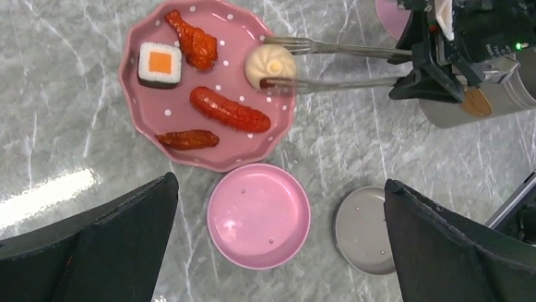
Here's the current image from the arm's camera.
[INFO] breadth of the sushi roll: 4 centimeters
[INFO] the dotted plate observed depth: 38 centimeters
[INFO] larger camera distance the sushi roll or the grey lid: The grey lid
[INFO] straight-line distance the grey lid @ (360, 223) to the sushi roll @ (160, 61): 31 centimeters
